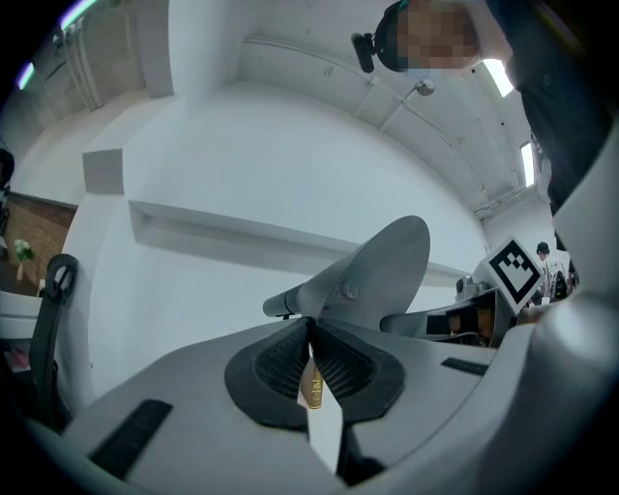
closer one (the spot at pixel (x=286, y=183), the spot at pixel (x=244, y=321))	the spot at pixel (x=244, y=321)
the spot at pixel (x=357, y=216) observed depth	749 mm
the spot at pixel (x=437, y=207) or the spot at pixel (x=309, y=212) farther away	the spot at pixel (x=437, y=207)
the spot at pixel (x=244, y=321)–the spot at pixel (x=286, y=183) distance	658 mm
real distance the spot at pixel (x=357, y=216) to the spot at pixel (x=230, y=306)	753 mm
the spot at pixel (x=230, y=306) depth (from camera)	554 mm
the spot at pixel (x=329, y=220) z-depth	675 mm
